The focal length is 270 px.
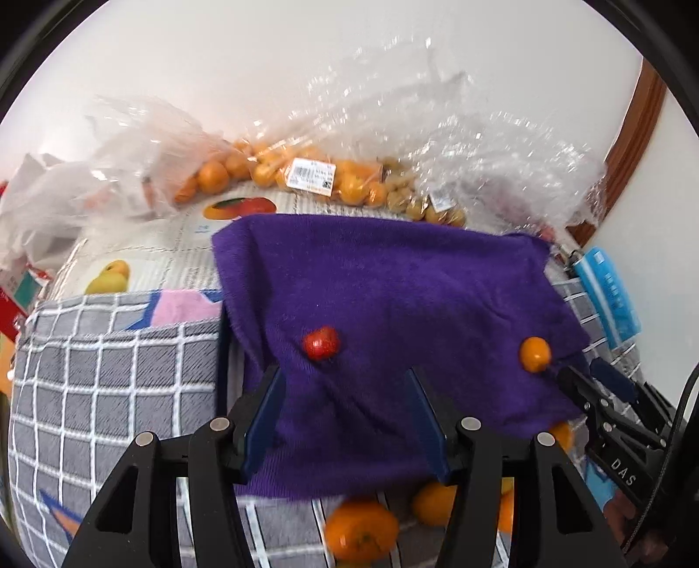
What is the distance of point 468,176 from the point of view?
27.0 cm

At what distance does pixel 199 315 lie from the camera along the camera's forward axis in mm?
189

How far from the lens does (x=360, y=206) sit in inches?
11.86

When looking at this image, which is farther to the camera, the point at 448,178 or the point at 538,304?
the point at 448,178

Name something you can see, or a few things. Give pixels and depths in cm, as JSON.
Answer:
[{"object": "rumpled purple fleece towel", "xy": [393, 297], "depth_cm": 22.9}, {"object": "fruit-printed white mat", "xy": [184, 245], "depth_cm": 22.7}]

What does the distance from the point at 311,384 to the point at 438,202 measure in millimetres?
252

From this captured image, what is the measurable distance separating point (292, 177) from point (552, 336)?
34.4 cm

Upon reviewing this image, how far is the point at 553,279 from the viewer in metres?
0.301

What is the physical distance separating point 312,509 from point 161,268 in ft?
0.767

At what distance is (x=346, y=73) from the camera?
0.697 ft

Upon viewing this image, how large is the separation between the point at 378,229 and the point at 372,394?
14.7 cm

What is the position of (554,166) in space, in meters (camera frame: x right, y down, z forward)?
(0.231, -0.151, 0.199)

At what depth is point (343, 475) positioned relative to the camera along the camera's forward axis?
0.119 m

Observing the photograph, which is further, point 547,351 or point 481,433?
point 547,351

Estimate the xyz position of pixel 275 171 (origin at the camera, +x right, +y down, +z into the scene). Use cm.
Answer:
(-8.4, -15.9, 28.6)

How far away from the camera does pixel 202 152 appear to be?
230mm

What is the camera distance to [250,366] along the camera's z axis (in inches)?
6.44
